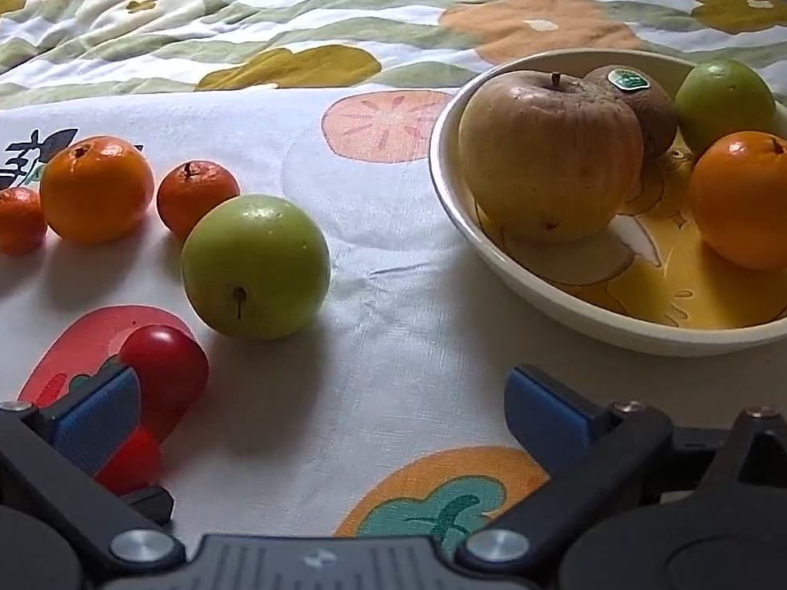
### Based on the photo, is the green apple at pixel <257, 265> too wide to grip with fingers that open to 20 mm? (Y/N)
Y

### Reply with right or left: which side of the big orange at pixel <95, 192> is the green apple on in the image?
right

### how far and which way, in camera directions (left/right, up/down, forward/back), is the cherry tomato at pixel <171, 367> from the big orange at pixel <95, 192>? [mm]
right 53 mm; down 65 mm; back 68 mm

